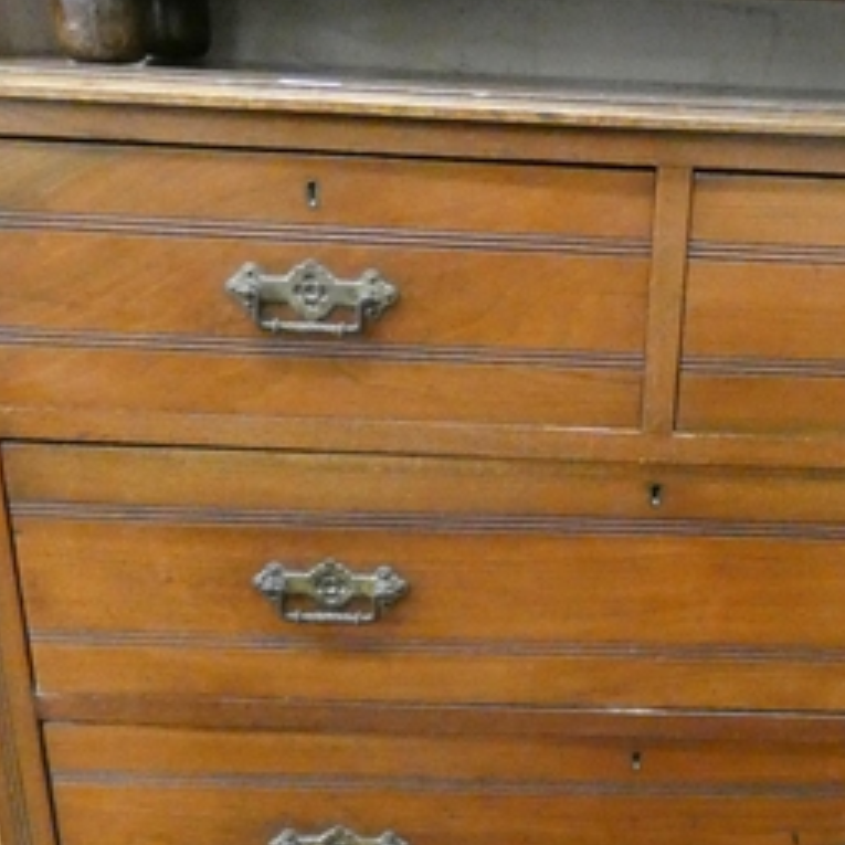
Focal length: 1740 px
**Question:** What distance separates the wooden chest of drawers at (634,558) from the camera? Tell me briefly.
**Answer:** Roughly 1.31 m from the viewpoint.

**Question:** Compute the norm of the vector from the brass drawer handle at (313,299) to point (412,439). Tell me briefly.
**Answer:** Estimated: 0.12 m.

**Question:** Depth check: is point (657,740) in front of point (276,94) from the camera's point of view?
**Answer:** no

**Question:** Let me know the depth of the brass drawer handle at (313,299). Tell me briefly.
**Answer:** I'd say 1.22 m.

